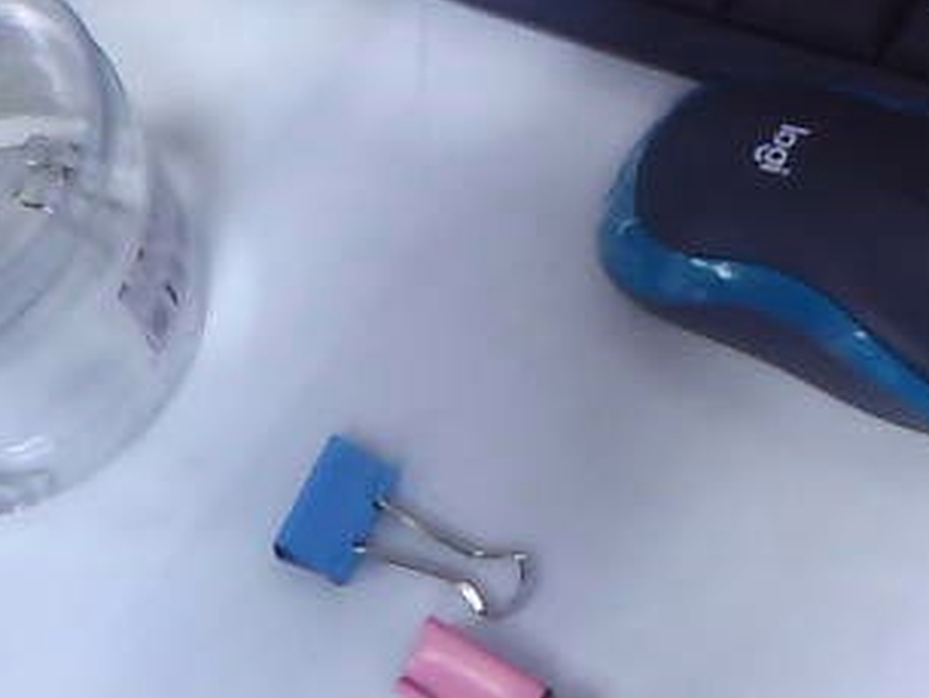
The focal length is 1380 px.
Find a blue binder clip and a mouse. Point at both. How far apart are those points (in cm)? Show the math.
Blue binder clip: pixel (345, 498), depth ≈ 27.3 cm
Mouse: pixel (893, 254), depth ≈ 24.9 cm
Offset across the image ≈ 10.9 cm
Depth offset = 27.3 - 24.9 = 2.4 cm
Distance = sqrt(offset across the image^2 + depth offset^2) = sqrt(10.9^2 + 2.4^2) = 11.2 cm
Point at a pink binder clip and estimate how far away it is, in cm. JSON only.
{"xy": [458, 681], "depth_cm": 25.2}
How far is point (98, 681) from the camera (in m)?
0.273
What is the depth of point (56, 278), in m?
0.247
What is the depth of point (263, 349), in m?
0.301
